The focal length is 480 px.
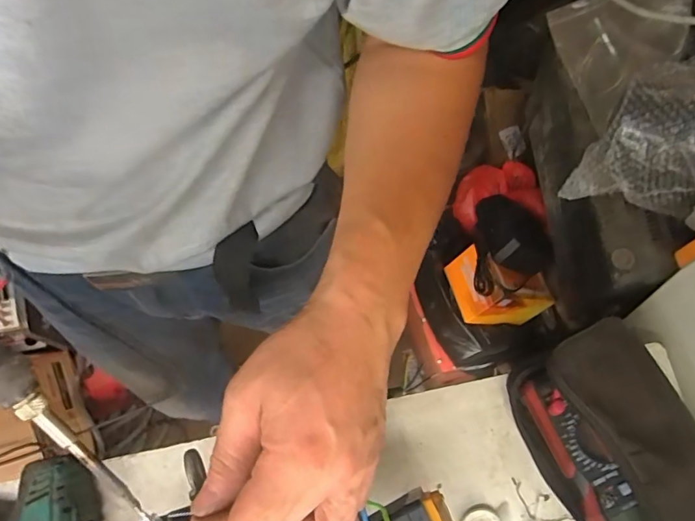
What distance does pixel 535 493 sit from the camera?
40.4 centimetres

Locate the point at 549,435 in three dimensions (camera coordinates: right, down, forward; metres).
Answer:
(0.178, 0.154, 0.392)

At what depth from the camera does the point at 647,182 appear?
18.12 inches

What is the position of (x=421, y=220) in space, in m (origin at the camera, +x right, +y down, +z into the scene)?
(0.046, -0.022, 0.293)

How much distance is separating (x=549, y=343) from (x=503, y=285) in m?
0.26

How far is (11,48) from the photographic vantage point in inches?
9.96

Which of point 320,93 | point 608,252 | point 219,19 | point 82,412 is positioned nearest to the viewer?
point 219,19

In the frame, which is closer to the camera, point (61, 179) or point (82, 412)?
point (61, 179)

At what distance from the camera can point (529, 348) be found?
0.95 m

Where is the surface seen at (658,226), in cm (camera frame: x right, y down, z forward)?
(34.0, -3.6, 49.7)

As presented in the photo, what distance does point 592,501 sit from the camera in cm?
36.2

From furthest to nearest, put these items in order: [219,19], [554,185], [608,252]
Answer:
[554,185] → [608,252] → [219,19]

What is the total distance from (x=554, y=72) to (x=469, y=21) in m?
0.39

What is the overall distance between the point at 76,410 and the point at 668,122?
3.828ft

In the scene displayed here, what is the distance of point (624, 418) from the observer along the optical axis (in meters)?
0.36

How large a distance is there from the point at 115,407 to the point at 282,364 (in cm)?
106.8

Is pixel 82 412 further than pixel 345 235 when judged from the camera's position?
Yes

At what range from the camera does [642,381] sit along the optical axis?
1.268 ft

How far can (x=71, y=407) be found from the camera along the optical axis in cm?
107.0

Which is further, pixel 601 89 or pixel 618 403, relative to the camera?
pixel 601 89

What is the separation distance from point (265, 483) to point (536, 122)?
636mm

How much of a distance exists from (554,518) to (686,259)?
0.27 m

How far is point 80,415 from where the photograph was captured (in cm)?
107.2
